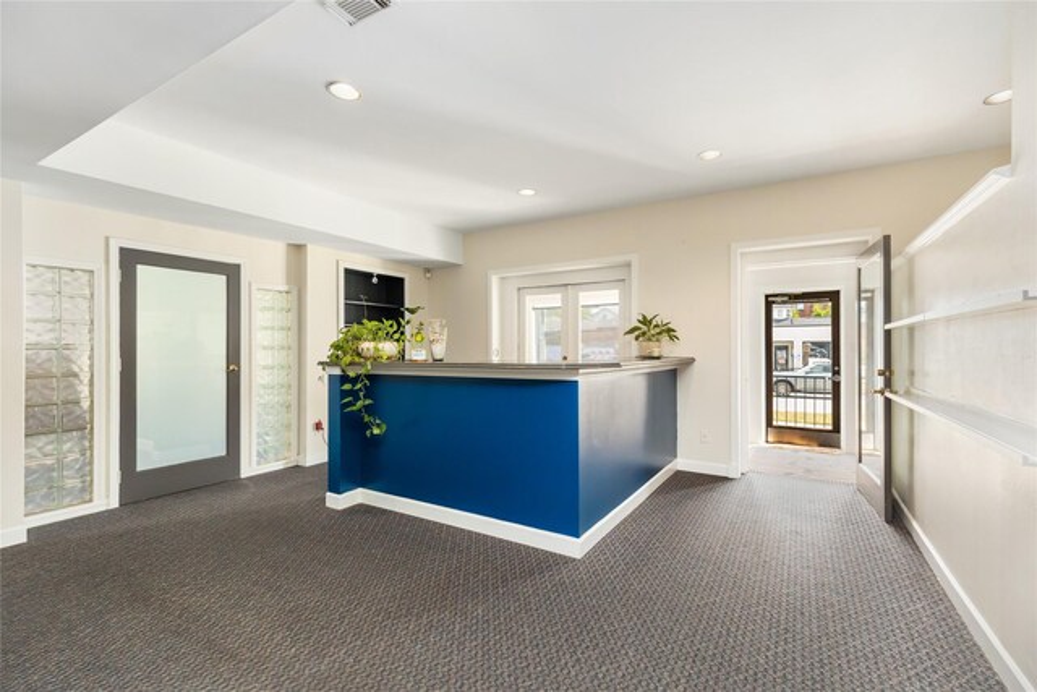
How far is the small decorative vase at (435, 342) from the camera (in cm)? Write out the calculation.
Edges: (437, 318), (437, 361)
Actual size ≈ 30.7 cm
Apparent size = 361 − 318 = 43 px
Focal length ≈ 470 px
Depth = focal length × actual size ÷ apparent size = 470 × 30.7 ÷ 43 = 335.6 cm
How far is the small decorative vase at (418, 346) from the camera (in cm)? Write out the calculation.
Edges: (417, 331), (417, 362)
Actual size ≈ 22.8 cm
Apparent size = 362 − 331 = 31 px
Depth = focal length × actual size ÷ apparent size = 470 × 22.8 ÷ 31 = 345.7 cm
